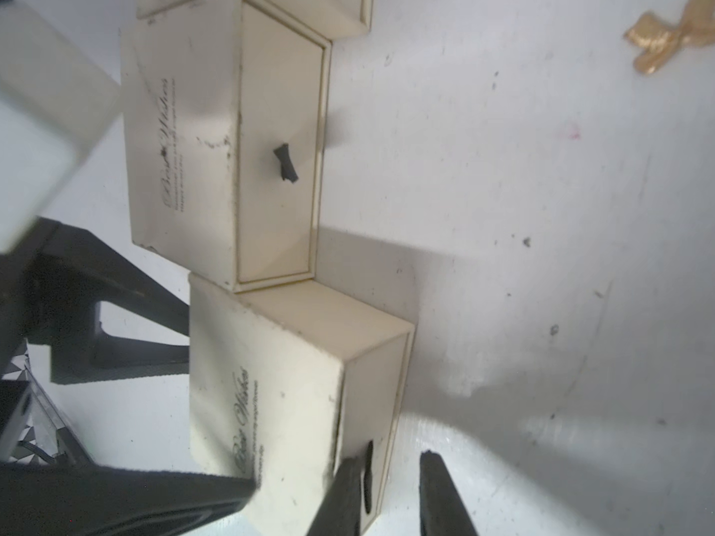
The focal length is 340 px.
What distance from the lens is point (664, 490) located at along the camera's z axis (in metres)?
0.076

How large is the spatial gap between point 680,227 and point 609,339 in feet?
0.088

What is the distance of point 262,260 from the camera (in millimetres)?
112

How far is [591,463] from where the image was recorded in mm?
83

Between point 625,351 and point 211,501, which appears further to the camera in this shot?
point 211,501

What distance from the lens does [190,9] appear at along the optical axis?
0.099 meters

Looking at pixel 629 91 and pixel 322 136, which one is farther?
pixel 322 136

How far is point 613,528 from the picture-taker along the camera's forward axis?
0.082m

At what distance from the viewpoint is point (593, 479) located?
8.3 cm

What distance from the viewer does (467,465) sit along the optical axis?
0.102 m

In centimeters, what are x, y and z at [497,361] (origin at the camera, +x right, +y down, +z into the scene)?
(3.9, 2.5, 9.4)

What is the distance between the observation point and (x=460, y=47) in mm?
91

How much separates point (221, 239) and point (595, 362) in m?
0.107

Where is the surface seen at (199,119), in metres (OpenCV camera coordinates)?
(-0.049, -0.042, 0.104)

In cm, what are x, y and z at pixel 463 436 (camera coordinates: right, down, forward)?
(3.2, 4.8, 10.2)

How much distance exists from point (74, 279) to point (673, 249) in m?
0.175

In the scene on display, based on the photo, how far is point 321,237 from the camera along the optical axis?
127mm

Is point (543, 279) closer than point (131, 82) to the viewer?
Yes

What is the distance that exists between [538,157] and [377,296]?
60 mm

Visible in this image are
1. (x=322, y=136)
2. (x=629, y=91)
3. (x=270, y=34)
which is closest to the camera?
(x=629, y=91)

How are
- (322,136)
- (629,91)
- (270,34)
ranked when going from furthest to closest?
(322,136)
(270,34)
(629,91)

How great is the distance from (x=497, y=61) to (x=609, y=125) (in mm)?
30

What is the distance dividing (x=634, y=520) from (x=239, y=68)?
0.147 m
